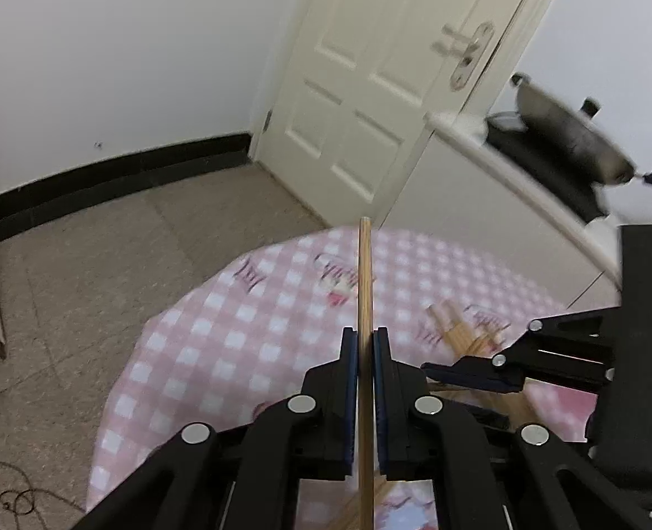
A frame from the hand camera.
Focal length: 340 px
From the viewpoint of this photo, the point at <362, 24> is 1045mm away.
The point at <315, 123> is at a depth of 1372mm.
The actual distance between the point at <553, 170> and the point at <74, 294> is close to 1287mm.
Measured from the camera, the farther of the point at <179, 405> and the point at <266, 312> is the point at <266, 312>.
A string stretched from the point at <367, 174> to the point at <315, 123> would measure 339mm.
